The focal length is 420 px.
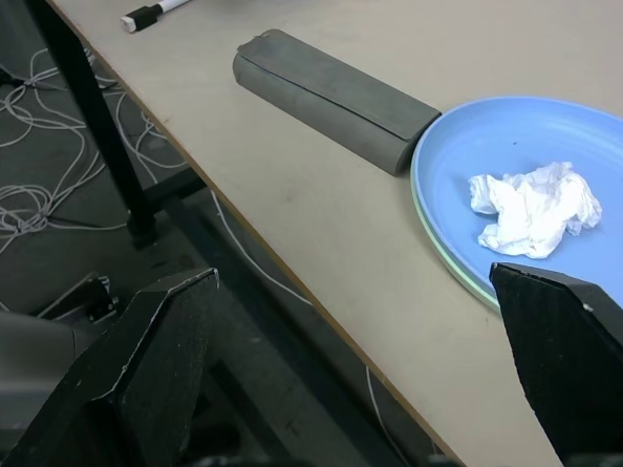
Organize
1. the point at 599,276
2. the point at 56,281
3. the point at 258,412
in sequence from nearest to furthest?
1. the point at 599,276
2. the point at 258,412
3. the point at 56,281

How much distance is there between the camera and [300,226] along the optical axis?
0.249 meters

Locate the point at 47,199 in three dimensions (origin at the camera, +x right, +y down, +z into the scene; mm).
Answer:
(-681, -87, 1056)

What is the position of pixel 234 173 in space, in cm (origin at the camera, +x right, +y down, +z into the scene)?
(-5.0, -3.9, 27.1)

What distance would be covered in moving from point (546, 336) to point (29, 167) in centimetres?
132.8

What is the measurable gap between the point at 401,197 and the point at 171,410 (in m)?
0.217

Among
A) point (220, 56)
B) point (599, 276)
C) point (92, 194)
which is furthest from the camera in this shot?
point (92, 194)

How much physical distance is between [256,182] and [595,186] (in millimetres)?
217

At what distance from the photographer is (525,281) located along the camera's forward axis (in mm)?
87

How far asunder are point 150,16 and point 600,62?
39.1 centimetres

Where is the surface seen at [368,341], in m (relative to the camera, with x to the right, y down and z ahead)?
(0.030, 0.055, 0.211)

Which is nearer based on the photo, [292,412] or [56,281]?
[292,412]

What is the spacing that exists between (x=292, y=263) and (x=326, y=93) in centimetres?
12.4

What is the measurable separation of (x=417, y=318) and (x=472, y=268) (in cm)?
3.9

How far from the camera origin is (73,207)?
1045mm

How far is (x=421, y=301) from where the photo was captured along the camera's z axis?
0.225 meters

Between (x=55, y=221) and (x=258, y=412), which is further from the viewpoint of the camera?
(x=55, y=221)

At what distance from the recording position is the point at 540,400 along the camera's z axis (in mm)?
82

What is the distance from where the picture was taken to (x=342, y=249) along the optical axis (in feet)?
0.792

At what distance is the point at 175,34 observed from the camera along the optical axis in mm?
355

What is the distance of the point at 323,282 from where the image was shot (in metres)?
0.228

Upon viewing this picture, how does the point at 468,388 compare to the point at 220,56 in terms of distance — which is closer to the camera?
the point at 468,388

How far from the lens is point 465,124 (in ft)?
0.914
